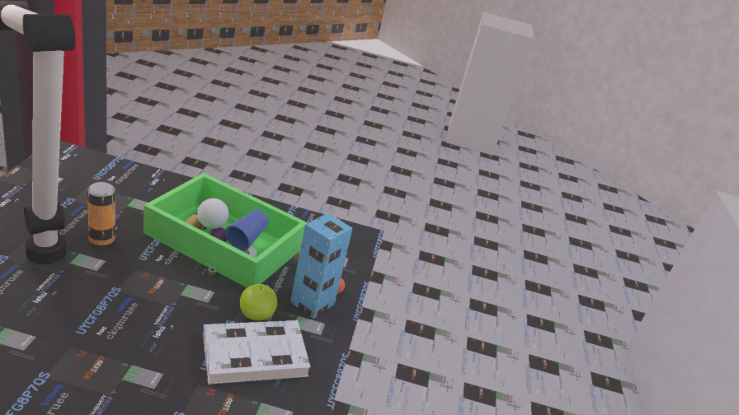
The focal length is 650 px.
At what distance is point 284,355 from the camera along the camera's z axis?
120.8cm

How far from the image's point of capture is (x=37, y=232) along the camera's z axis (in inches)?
50.13

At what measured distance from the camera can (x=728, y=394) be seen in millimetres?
2103

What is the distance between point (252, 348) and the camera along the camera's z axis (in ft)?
3.953

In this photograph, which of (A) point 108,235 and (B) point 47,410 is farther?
(A) point 108,235

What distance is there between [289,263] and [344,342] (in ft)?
0.853

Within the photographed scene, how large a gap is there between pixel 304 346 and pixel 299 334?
3.1 cm

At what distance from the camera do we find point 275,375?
3.883 ft

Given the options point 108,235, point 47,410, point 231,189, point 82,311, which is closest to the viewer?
point 47,410

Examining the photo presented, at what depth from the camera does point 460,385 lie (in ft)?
8.458

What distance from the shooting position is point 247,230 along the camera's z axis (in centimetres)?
141.1

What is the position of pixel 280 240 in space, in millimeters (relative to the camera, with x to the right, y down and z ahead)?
(-193, 73, 1418)

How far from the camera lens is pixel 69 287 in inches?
50.08

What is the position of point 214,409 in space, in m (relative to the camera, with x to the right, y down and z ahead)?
(-0.264, 0.344, 1.104)

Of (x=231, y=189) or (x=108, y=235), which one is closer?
(x=108, y=235)

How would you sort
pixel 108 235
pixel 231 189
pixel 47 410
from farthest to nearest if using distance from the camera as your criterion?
pixel 231 189
pixel 108 235
pixel 47 410

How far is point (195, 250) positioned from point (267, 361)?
345 mm

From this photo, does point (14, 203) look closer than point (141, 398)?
No

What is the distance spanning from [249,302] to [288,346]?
0.117 metres

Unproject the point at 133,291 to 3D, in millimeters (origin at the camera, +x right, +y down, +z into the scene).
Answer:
(-473, 168, 1301)

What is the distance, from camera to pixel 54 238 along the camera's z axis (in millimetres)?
1310

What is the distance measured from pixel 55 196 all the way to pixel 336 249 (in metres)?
0.545

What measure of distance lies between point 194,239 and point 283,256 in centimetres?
19.6
